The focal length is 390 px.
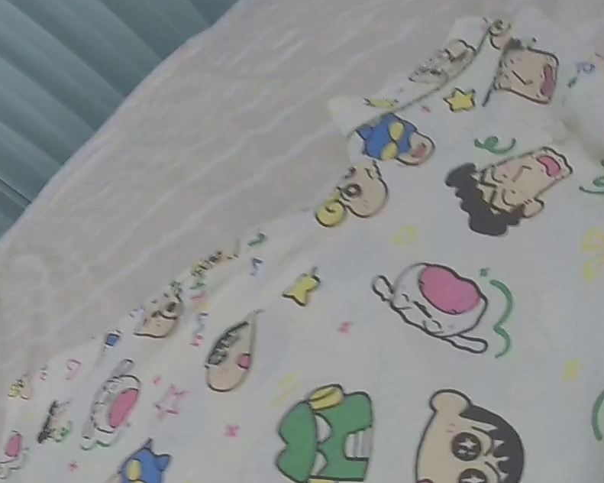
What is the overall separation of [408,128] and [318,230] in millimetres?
87

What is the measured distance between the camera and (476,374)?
0.15m

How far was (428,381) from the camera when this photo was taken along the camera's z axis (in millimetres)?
157

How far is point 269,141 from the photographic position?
1.231ft

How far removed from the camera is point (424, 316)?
0.586 ft

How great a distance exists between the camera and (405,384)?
0.528 ft

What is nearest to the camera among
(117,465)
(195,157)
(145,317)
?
(117,465)

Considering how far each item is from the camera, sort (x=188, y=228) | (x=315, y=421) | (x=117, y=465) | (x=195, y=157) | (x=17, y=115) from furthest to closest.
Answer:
(x=17, y=115) → (x=195, y=157) → (x=188, y=228) → (x=117, y=465) → (x=315, y=421)

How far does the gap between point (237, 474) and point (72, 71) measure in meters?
1.48

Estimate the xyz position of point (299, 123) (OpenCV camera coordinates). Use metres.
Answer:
(0.001, -0.103, 0.369)

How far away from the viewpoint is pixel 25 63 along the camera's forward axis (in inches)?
45.27

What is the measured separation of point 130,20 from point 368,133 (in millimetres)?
1307

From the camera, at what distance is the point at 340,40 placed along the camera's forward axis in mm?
448

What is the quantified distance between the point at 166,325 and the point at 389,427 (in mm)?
168

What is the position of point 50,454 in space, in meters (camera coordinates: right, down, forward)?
(-0.182, 0.155, 0.224)

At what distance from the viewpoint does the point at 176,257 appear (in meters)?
0.33

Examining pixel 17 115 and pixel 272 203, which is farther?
pixel 17 115

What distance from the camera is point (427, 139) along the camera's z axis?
24.8cm

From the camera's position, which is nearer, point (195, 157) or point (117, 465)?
point (117, 465)

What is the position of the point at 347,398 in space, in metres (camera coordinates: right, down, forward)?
(0.022, 0.066, 0.170)

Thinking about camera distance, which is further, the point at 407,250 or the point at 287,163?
the point at 287,163

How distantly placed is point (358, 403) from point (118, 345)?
0.19m

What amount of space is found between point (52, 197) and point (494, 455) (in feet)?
3.59
